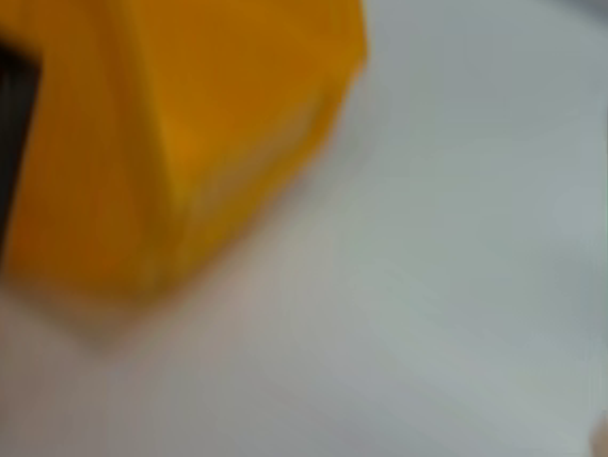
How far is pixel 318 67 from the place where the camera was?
0.455m

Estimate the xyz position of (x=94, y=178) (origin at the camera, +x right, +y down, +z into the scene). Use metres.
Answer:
(-0.059, -0.014, 0.371)

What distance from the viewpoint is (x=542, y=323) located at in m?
0.482

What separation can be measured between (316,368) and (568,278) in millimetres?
137

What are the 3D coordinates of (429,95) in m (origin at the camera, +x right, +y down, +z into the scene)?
(0.058, -0.062, 0.597)

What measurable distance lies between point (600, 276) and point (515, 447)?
0.405 ft

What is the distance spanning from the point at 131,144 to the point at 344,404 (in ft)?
0.371

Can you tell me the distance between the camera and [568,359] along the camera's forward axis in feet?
1.536

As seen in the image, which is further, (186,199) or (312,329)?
(312,329)

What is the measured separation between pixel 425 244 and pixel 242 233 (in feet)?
0.250

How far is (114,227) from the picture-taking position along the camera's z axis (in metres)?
0.376

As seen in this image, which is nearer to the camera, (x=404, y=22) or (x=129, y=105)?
(x=129, y=105)

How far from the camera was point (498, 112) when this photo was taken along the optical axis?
605mm

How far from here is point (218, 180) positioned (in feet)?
1.276

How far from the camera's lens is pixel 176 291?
43.0 cm

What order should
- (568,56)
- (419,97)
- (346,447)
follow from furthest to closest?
(568,56) → (419,97) → (346,447)

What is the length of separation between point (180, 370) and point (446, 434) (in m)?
0.088

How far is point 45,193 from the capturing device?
385 millimetres

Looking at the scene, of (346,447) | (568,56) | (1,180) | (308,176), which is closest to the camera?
(1,180)

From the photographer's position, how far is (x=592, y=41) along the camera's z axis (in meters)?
0.705

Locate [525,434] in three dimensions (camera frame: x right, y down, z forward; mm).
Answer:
(73, 68, 428)

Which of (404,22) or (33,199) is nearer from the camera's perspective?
(33,199)

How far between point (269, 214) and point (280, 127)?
67 millimetres
